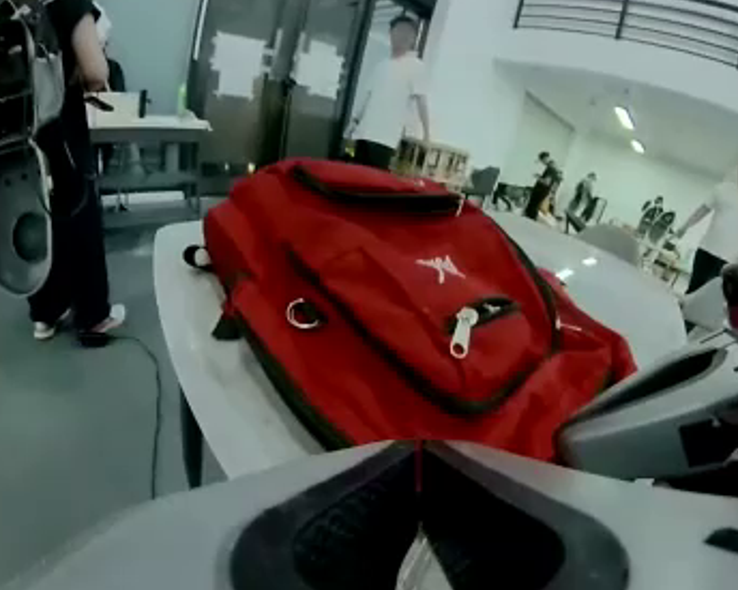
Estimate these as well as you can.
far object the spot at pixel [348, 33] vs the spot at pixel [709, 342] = spot at pixel [348, 33]
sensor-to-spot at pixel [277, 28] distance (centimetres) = 245
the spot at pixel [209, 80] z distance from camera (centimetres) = 239
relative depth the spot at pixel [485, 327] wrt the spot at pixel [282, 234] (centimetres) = -4
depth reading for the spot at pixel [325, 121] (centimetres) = 323
